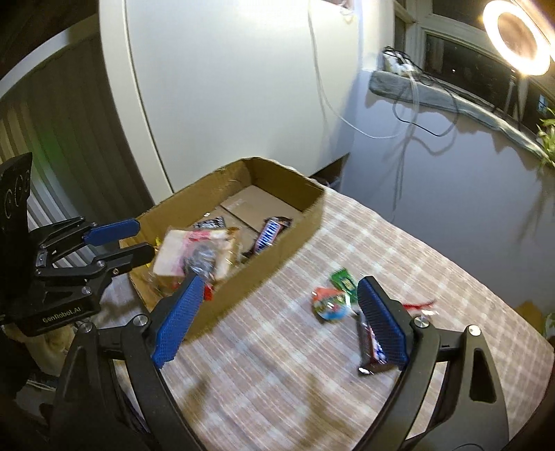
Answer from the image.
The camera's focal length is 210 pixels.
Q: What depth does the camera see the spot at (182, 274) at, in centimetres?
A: 21.9 centimetres
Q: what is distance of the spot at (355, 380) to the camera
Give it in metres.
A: 0.162 metres
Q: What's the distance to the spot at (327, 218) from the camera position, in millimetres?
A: 329 millimetres
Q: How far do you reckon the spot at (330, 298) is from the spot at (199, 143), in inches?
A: 12.6 inches
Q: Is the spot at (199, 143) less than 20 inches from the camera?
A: yes
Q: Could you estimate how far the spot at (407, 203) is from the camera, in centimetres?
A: 65.8 centimetres
